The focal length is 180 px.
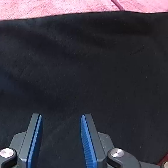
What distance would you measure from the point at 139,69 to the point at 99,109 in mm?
81

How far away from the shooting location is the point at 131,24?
238 mm

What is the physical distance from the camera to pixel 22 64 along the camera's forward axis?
0.156 metres

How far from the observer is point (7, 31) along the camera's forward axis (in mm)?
157

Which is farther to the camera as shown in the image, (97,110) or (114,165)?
(97,110)

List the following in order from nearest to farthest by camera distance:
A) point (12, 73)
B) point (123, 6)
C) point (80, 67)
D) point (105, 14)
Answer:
1. point (12, 73)
2. point (80, 67)
3. point (105, 14)
4. point (123, 6)

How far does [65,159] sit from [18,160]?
7.6 centimetres

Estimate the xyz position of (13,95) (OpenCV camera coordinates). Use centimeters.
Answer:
(-5.9, 1.1, 14.4)

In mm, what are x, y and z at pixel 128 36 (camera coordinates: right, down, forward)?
(60, -61, 230)

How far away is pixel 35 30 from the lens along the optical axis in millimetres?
171

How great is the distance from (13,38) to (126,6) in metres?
0.197

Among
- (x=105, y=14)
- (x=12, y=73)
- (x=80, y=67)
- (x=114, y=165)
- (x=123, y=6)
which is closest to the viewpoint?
(x=114, y=165)

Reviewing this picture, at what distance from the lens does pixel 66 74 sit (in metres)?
0.174

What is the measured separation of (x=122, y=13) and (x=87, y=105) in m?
0.142

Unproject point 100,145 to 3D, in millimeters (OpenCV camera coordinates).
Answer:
(9, 31, 90)

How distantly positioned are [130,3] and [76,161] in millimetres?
261

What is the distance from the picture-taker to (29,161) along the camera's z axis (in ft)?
0.242

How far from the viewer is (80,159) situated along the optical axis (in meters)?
0.147

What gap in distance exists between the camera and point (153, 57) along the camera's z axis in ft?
0.786

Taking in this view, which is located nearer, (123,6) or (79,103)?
(79,103)

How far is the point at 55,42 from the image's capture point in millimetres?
178

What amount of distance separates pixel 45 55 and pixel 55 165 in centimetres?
10.0

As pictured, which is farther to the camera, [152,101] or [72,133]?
[152,101]
